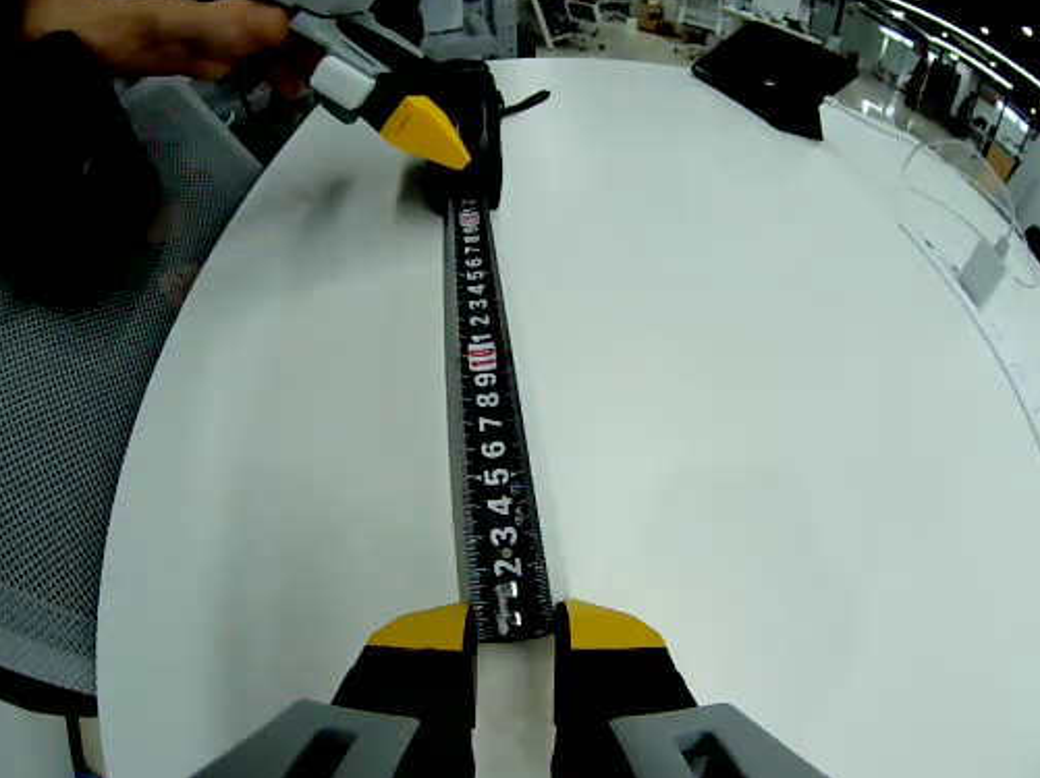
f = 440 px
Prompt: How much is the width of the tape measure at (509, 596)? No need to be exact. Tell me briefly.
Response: It measures about 1 inch.

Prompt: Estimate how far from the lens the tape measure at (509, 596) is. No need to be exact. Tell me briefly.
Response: About 4 inches.

